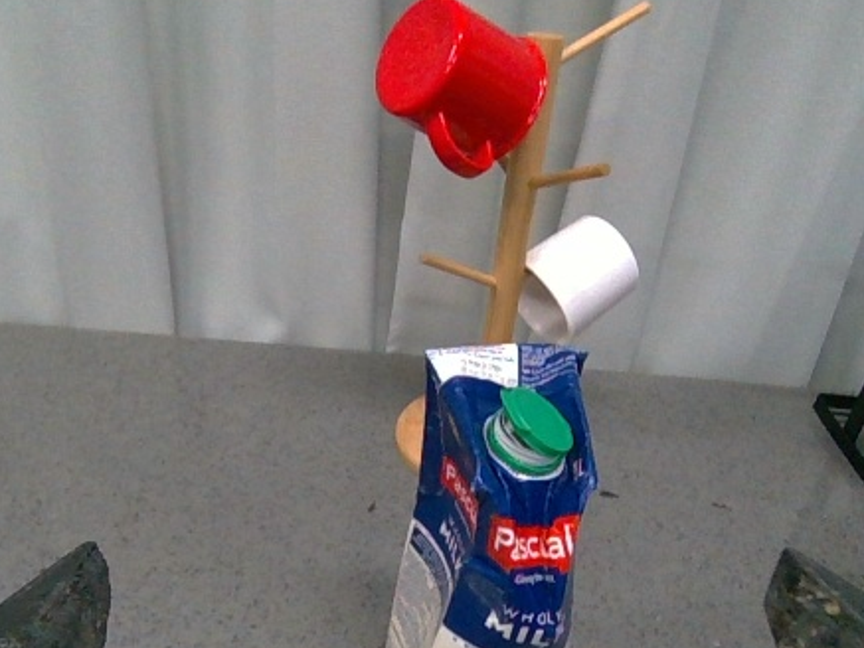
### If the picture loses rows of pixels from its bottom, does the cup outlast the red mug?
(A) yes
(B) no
(B)

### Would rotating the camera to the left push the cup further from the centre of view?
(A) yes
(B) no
(A)

